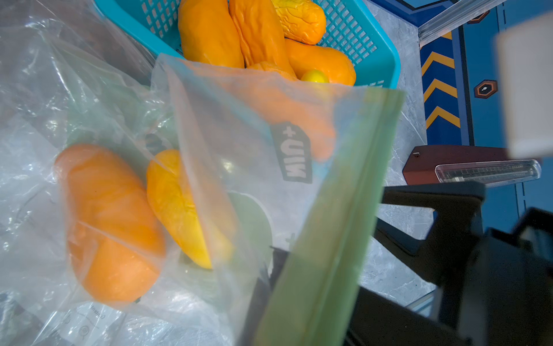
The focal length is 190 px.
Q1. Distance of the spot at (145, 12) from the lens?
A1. 20.4 cm.

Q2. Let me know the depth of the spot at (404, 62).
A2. 53.5 cm.

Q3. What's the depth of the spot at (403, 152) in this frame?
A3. 50.6 cm.

